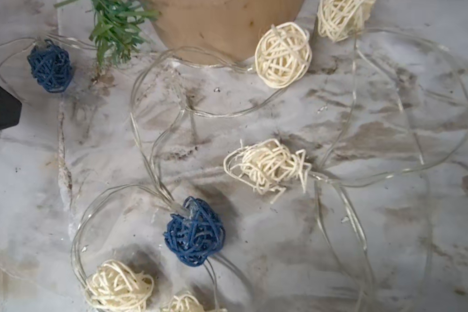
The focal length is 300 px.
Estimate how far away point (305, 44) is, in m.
0.16
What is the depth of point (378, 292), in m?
0.15
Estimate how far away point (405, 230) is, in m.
0.15
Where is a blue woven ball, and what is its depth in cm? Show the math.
Location: (195, 235)
Edge pixels: (172, 251), (216, 213)
Size in pixels = √((216 - 172)² + (251 - 213)²) = 58 px
Real size ≈ 3.0 cm
Depth = focal length · real size / size in pixels = 300 · 3.0 / 58 = 15.5 cm
